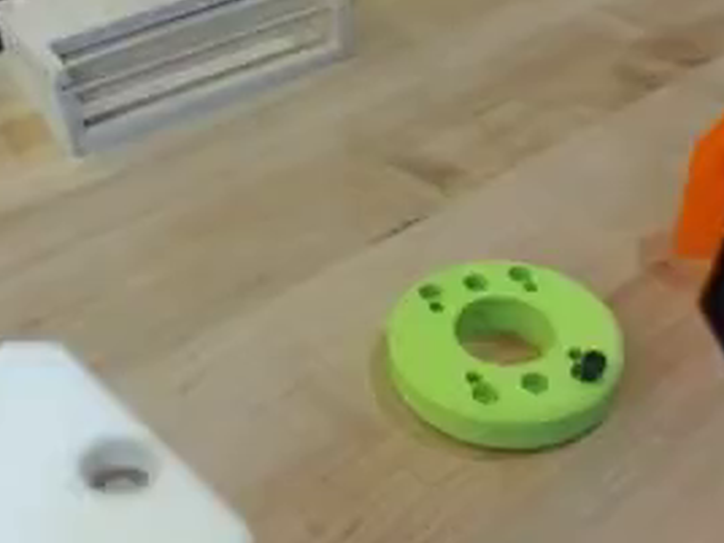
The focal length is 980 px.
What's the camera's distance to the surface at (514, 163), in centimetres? The surface at (514, 163) sits about 51cm away.
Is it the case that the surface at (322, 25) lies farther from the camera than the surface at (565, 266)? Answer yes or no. yes
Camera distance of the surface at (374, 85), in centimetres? 57cm, roughly.
